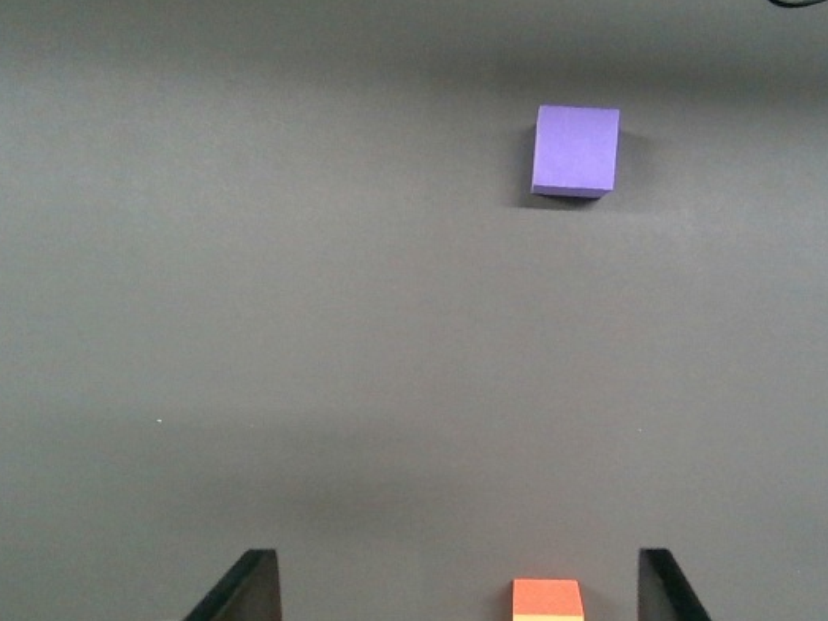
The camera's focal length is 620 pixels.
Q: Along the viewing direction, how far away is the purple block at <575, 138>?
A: 47 cm, roughly.
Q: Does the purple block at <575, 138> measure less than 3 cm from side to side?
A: No
